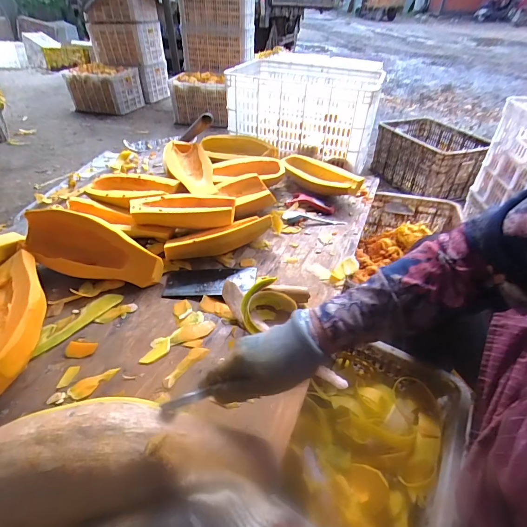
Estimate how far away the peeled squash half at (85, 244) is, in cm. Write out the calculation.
Endpoints: (27, 232), (163, 266)
True size ≈ 26.4 cm
Size in the image = √((163 - 27)² + (266 - 232)²) = 140 px
Focal length ≈ 330 px
Distance = focal length × true size / size in the image = 330 × 26.4 / 140 = 62.2 cm
